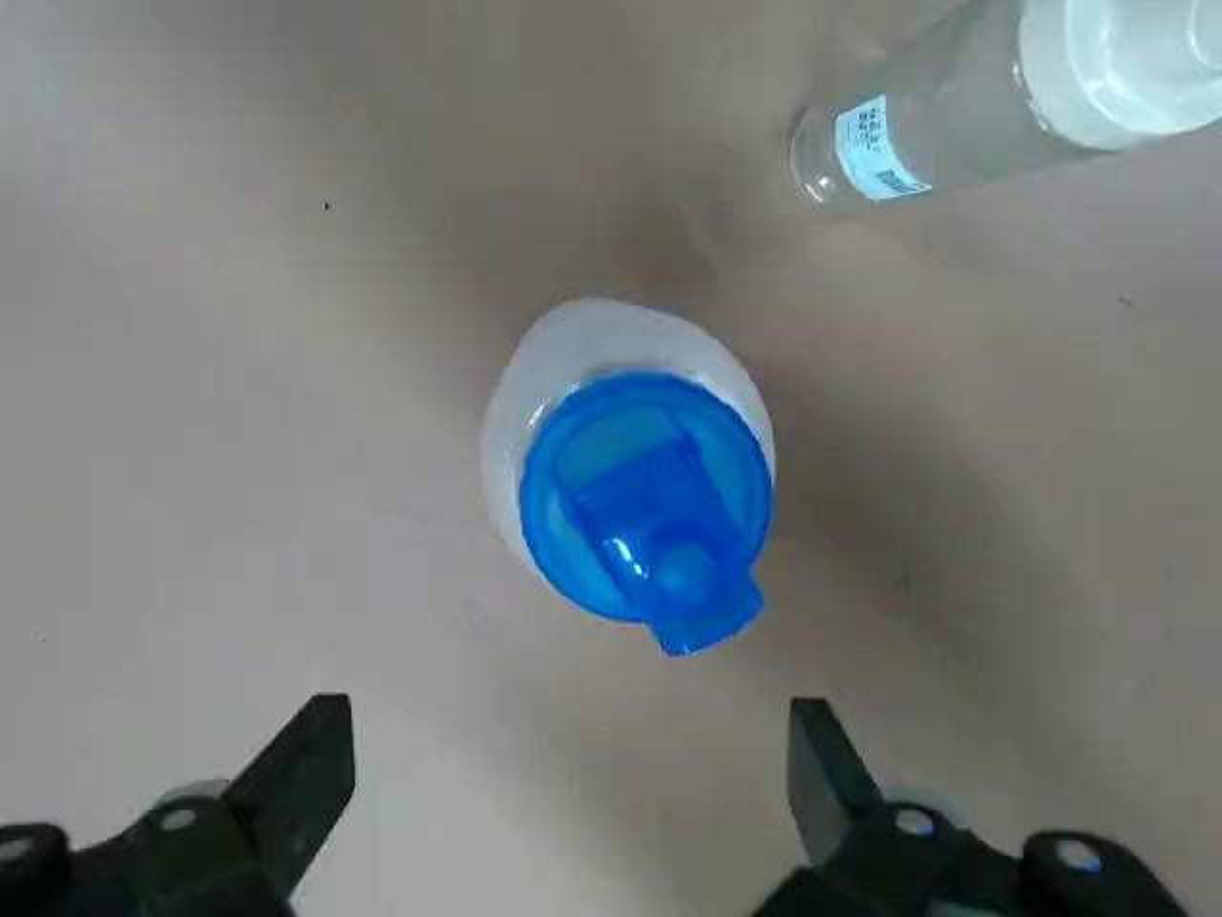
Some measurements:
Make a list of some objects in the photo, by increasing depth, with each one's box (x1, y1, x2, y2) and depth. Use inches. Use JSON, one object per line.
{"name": "white bottle with blue lid", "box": [481, 300, 775, 655], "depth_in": 6.8}
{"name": "clear plastic bottle", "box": [790, 0, 1222, 214], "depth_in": 8.4}

